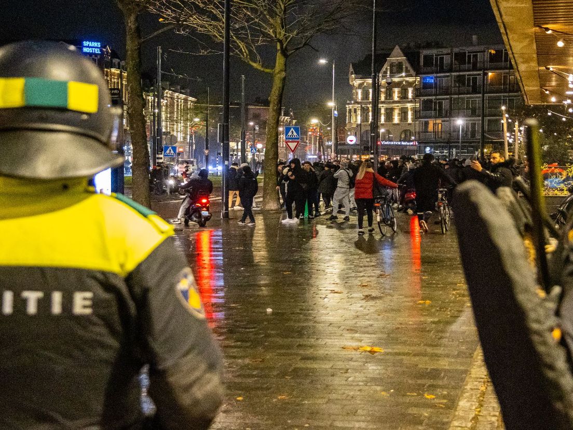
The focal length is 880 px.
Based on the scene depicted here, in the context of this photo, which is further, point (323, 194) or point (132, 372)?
point (323, 194)

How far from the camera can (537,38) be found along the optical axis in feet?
66.1

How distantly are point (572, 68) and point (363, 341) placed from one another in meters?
19.5

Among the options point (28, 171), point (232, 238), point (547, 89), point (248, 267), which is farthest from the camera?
point (547, 89)

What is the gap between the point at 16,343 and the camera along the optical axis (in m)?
1.86

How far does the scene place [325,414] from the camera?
18.8 feet

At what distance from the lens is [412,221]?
2623 centimetres

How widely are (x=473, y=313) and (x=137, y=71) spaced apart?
1997cm

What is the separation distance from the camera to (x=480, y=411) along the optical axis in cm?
579

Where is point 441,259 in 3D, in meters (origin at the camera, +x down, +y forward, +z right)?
(0.77, 15.18, 2.69)

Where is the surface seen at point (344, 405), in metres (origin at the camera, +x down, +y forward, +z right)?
(1.28, 5.93, 0.39)

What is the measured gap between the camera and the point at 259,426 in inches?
215

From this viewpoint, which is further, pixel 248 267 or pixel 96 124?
pixel 248 267

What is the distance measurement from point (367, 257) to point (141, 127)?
322 inches

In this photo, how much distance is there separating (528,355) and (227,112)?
25.1 meters

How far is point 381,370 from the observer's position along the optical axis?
6.90 meters

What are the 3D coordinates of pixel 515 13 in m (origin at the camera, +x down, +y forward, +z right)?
(-3.81, 16.62, 4.34)

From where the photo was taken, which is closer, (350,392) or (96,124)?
(96,124)

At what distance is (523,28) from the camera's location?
18.2m

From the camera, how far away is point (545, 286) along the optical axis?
2.15 meters

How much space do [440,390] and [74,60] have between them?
4898mm

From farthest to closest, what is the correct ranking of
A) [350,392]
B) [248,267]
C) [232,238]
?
[232,238] → [248,267] → [350,392]

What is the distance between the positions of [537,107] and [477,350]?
171 feet
